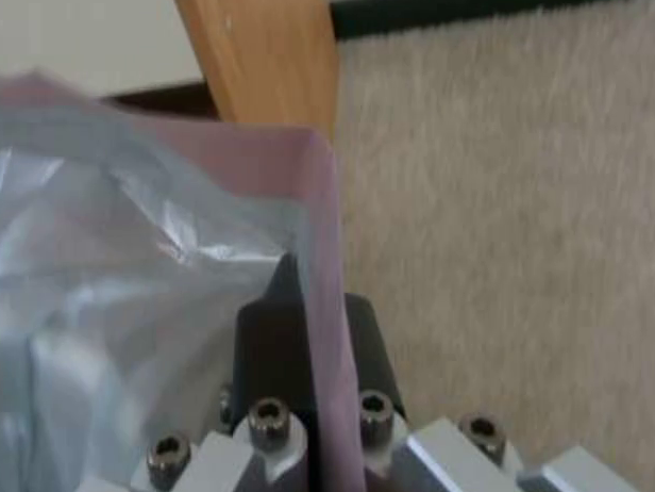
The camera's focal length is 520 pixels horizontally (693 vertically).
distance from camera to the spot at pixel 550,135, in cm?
About 64.9 cm.
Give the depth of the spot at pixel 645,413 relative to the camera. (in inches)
19.9 in or so.
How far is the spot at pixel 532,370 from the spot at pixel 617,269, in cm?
Estimated: 12.3 cm.
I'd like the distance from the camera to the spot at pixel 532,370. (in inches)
Around 21.1 in.
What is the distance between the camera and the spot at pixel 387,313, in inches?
I'd say 23.1 in.
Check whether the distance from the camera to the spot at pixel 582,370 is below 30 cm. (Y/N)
N
